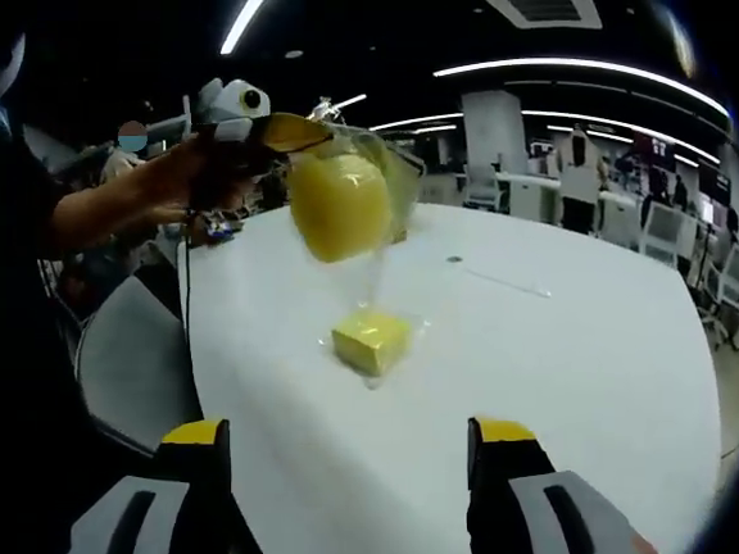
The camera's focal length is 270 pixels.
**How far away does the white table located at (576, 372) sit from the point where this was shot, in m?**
Roughly 0.254 metres.

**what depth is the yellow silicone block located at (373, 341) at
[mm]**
It's about 329 millimetres away.

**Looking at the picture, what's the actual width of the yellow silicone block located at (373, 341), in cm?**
9.3 centimetres wide.

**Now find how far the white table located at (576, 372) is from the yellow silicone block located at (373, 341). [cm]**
Around 28.3 centimetres.

